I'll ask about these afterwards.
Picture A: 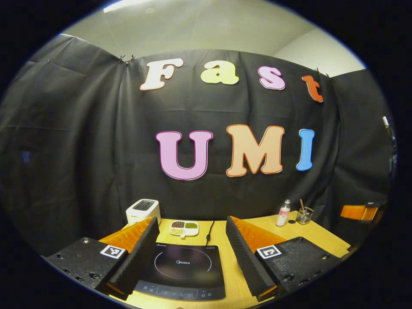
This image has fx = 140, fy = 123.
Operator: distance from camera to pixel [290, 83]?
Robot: 680 mm.
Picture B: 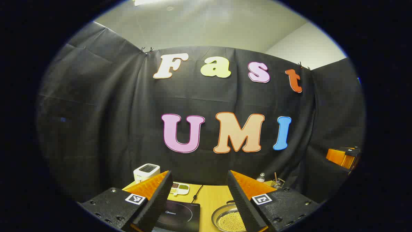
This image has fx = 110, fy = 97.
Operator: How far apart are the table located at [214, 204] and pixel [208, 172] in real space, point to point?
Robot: 266 mm.
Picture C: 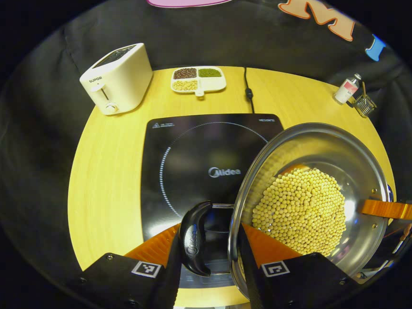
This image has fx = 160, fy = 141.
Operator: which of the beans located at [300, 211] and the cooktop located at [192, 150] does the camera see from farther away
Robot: The cooktop.
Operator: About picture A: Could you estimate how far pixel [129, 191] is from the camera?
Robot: 671 mm.
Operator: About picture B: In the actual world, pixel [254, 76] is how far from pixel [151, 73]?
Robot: 785 mm.
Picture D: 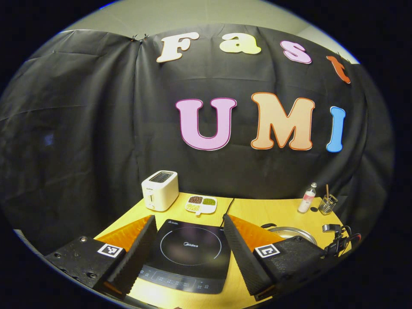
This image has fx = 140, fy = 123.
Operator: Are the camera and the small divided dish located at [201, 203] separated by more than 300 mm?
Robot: Yes.
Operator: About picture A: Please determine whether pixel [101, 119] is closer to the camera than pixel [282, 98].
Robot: Yes.
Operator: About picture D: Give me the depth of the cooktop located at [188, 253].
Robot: 299 mm.
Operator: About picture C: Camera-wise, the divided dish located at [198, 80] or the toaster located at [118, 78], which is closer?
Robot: The toaster.
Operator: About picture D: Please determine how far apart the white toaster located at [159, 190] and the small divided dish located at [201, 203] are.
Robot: 233 mm.
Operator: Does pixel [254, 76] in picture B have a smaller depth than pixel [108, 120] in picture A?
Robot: No.
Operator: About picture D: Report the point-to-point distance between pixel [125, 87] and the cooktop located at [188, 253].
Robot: 931 mm.
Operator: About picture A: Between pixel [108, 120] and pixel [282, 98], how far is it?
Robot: 1051 mm.
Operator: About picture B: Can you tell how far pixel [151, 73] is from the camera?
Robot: 738 mm.
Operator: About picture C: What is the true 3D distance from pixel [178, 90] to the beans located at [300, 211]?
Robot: 400 mm.
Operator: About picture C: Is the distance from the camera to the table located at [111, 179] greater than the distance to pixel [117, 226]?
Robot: Yes.
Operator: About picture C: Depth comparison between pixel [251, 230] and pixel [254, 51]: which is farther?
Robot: Pixel [254, 51].
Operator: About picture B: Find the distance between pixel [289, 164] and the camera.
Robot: 608 mm.
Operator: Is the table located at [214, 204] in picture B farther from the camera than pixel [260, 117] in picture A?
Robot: No.
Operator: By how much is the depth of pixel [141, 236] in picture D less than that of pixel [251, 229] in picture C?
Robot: 30 mm.
